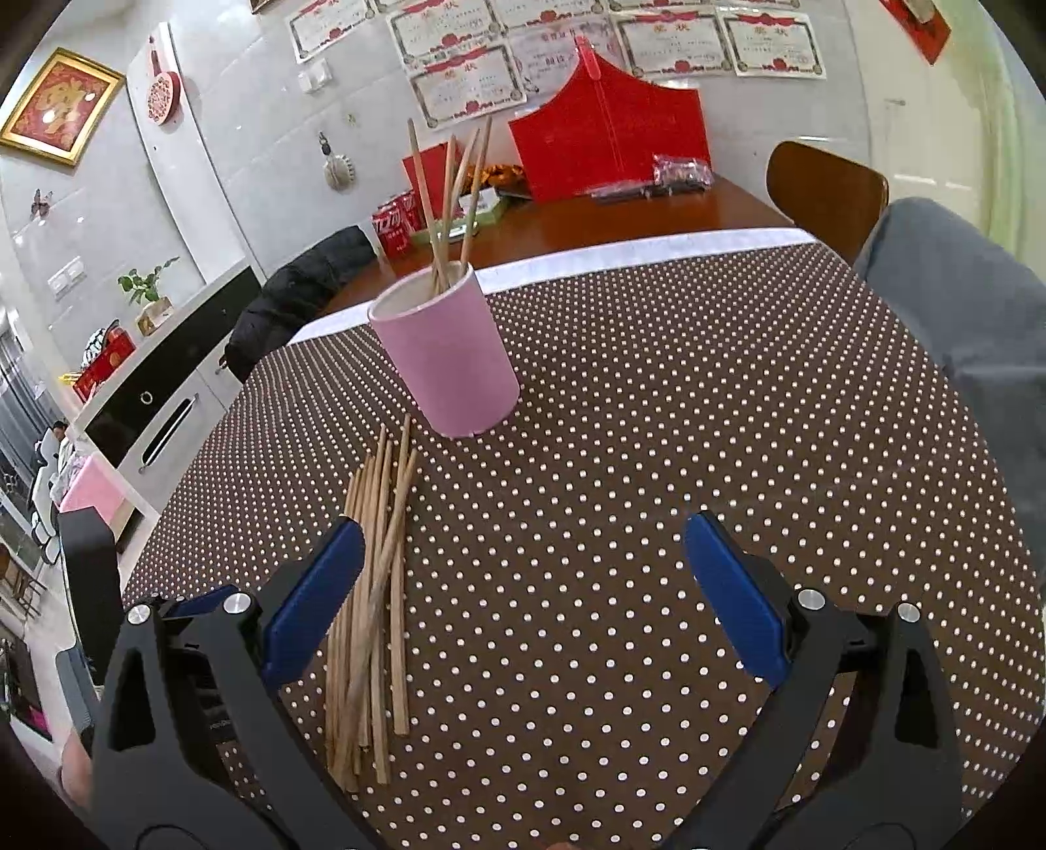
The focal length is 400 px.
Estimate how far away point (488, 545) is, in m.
0.227
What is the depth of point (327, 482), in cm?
31.2
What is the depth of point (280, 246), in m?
1.161
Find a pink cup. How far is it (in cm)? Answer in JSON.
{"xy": [444, 346], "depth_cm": 25.9}
